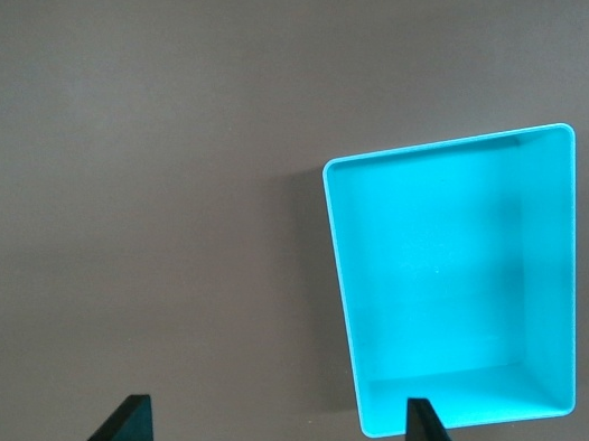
Query: What's the tool-frame vertical offset between the gripper's line and the turquoise bin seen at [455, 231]?
Options: down: 4.0 centimetres | up: 4.0 centimetres
Result: up: 4.0 centimetres
Query: Left of the end effector or right of it, where's the turquoise bin?
Options: right | left
Result: right
Query: Would a 55 centimetres advance of the TCP along its approach vector fall short of the turquoise bin?
Options: Yes | No
Result: No
